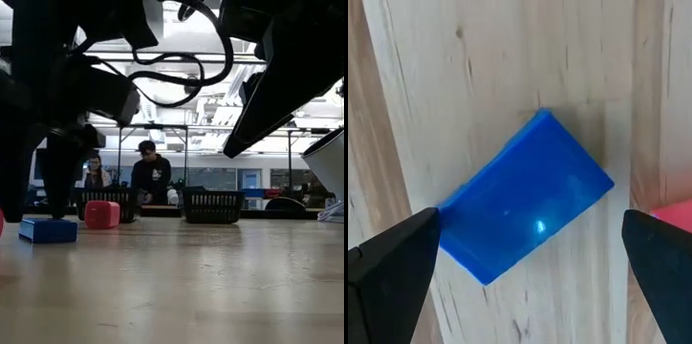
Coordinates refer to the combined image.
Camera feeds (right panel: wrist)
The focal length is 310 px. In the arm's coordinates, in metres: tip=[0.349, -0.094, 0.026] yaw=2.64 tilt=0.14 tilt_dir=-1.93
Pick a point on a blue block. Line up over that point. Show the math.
Blue block: at (524, 195)
Spot straight below the gripper: (531, 228)
Offset right in the image ≈ -0.004 m
Offset up in the image ≈ 0.013 m
Image right, in the arm's axes = (cos(yaw), sin(yaw)) = (cos(2.64), sin(2.64)) = (-0.877, 0.481)
Image up, in the arm's axes = (-sin(yaw), cos(yaw)) = (-0.481, -0.877)
Move = offset right × image right + offset up × image up = -0.004 × (-0.877, 0.481) + 0.013 × (-0.481, -0.877) = (-0.003, -0.013) m
New position = tip + move = (0.349, -0.094) + (-0.003, -0.013) = (0.346, -0.107) m
Distance to move = √((-0.003)² + (-0.013)²) = 0.013 m
Lined up to begin with (within 0.02 m)? 0.013 < 0.02, so yes
